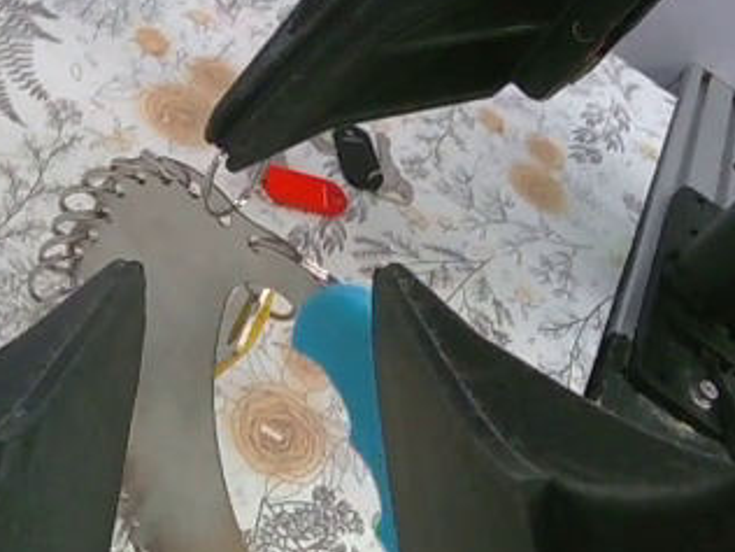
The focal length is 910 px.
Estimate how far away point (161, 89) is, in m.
0.457
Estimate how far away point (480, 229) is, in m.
0.484
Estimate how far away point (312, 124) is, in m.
0.193
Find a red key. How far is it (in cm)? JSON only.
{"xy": [294, 189], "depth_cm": 43.6}
